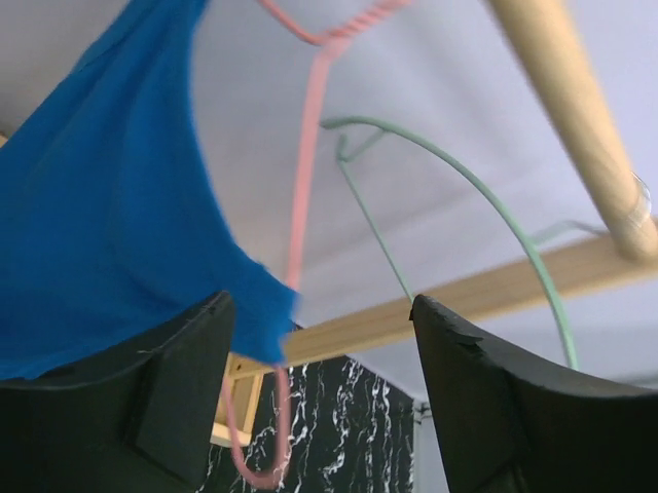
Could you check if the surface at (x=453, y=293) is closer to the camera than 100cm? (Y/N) Y.
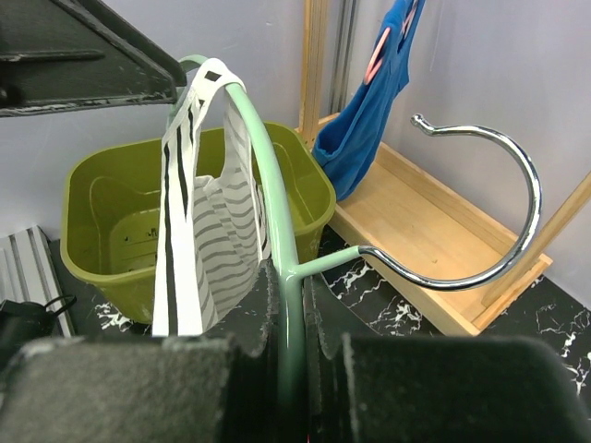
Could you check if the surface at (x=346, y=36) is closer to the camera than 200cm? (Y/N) Y.
